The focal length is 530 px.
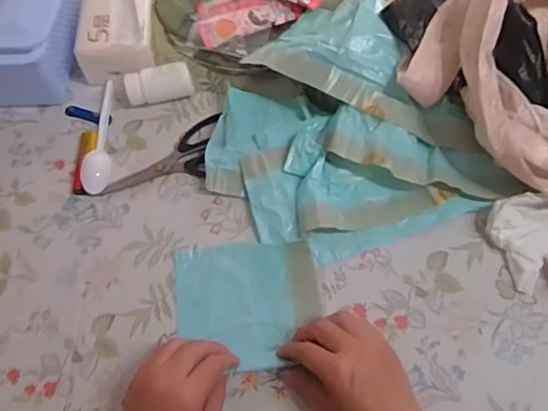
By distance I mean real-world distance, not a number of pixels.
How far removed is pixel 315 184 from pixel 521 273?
22.5cm

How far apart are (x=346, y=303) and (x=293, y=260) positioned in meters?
0.07

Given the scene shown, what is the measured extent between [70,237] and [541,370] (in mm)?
496

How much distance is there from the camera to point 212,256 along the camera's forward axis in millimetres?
561

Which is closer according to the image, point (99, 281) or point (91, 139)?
point (99, 281)

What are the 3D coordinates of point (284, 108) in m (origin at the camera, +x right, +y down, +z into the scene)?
(0.012, -0.119, 0.643)

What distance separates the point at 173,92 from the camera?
25.27 inches

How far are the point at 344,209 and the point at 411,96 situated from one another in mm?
146

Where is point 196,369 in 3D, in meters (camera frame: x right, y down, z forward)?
(-0.067, 0.141, 0.455)

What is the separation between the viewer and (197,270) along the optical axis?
0.55m

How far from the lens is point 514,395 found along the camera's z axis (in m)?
0.48

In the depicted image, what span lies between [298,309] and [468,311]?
167mm

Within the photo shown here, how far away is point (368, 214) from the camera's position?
572mm

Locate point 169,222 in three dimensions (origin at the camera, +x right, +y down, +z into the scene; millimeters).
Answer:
(-116, 19, 586)

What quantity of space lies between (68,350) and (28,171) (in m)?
0.23

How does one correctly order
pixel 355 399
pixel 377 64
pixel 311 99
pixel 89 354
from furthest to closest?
pixel 311 99, pixel 377 64, pixel 89 354, pixel 355 399

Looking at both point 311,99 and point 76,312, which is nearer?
point 76,312

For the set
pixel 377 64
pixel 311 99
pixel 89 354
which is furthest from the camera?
pixel 311 99

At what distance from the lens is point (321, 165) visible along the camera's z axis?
57.3 cm

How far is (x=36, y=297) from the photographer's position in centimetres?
55.6

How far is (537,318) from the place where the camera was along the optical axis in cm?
51.3

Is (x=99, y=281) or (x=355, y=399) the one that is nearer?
(x=355, y=399)

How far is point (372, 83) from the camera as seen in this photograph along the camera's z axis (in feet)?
1.92
